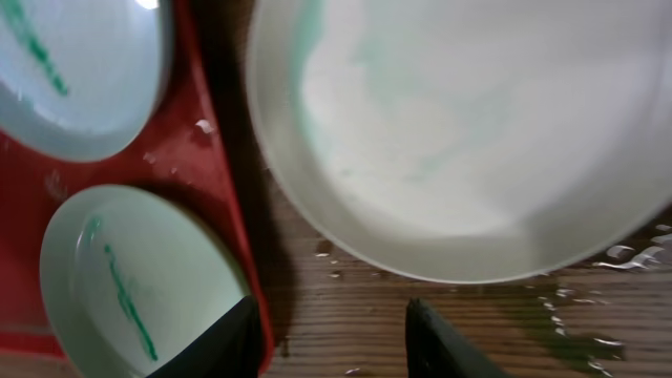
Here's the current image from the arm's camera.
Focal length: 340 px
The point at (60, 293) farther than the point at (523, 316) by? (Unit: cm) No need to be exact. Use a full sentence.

Taking the point at (523, 316) as the reference, the point at (60, 293) is farther away by 9 cm.

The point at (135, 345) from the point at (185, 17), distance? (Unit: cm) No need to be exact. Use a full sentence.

The point at (185, 17) lies at a distance from the point at (135, 345) of about 25 cm.

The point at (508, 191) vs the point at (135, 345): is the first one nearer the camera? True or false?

True.

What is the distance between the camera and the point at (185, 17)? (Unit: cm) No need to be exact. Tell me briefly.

The scene depth at the point at (185, 17) is 17 cm.

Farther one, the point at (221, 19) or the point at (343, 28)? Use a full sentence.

Of the point at (221, 19) and the point at (343, 28), the one farther from the camera is the point at (221, 19).

